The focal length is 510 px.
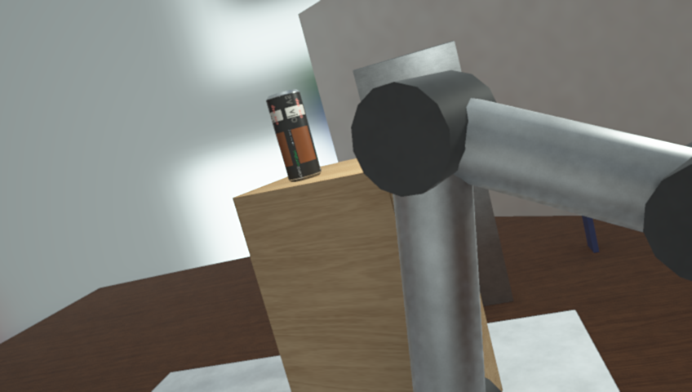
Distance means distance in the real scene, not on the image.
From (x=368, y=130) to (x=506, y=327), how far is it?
2.546ft

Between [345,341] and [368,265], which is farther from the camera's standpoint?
[345,341]

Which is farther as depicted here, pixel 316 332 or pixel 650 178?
pixel 316 332

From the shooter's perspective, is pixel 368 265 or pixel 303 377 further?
pixel 303 377

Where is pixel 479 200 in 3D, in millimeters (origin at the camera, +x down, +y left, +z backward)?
(24, -713, -2728)

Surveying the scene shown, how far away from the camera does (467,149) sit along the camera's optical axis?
1.493 feet

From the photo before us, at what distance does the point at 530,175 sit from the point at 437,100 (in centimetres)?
10.4

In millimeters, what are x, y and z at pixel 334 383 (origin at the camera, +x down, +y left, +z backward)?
(289, 18, -786)

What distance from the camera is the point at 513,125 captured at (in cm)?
44.8

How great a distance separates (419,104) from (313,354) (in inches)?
19.44

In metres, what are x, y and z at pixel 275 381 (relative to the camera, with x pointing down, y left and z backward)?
(0.412, 0.157, -1.132)

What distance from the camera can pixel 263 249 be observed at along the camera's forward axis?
2.584 feet

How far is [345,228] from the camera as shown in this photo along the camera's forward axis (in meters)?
0.698

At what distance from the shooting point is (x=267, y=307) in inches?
32.16

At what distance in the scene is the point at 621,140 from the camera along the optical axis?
1.411 feet

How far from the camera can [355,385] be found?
0.765m

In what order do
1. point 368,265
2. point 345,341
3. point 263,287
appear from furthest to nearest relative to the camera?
1. point 263,287
2. point 345,341
3. point 368,265

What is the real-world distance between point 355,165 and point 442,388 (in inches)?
14.28

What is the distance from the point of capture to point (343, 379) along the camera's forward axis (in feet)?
2.538

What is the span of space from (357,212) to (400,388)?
26.1 centimetres

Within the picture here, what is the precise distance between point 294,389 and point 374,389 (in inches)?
6.17

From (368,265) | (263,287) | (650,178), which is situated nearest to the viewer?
(650,178)

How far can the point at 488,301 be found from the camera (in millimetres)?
2830
